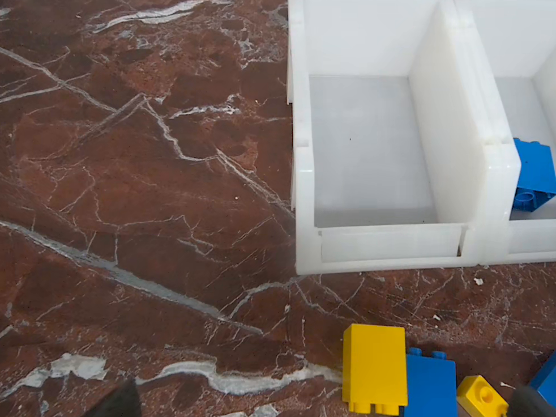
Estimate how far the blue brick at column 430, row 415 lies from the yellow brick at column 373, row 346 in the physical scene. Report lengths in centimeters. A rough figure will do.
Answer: about 5 cm
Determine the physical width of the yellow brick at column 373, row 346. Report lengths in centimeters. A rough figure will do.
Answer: about 4 cm
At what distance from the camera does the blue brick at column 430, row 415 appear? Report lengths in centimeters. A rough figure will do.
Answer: about 22 cm
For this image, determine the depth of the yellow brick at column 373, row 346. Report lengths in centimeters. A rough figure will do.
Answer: about 22 cm
